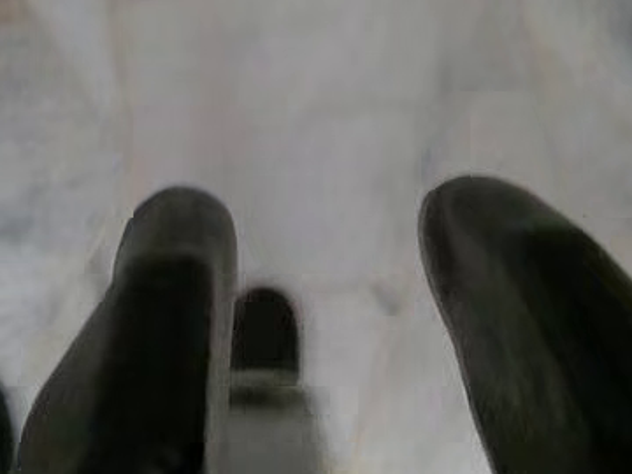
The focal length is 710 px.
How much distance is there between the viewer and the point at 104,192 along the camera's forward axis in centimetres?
64.1

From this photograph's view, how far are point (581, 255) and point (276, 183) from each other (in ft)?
1.90

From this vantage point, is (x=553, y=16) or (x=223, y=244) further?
(x=553, y=16)

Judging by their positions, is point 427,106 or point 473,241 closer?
point 473,241

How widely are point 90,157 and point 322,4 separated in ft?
0.85

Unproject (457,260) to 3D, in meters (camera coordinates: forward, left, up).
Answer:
(0.091, -0.017, -0.003)

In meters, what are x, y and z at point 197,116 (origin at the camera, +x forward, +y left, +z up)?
(0.645, 0.110, 0.111)

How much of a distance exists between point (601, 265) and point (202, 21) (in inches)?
24.39

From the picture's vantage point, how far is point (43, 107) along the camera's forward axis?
63.7 cm

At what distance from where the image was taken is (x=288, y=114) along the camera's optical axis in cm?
65.1

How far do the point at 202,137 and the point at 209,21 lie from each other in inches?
4.31

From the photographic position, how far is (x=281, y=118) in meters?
0.65

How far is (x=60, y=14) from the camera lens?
0.64 metres

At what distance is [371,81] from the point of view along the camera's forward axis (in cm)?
65.5

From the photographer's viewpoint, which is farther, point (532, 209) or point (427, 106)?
point (427, 106)

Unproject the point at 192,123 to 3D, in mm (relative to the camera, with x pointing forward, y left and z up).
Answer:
(645, 115, 105)

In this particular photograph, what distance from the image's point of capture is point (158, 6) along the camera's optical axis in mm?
642

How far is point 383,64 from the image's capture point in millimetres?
656

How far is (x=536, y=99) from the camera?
66.5 cm

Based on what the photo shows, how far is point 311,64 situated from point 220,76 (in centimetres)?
8.5

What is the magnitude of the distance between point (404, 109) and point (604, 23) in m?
0.20
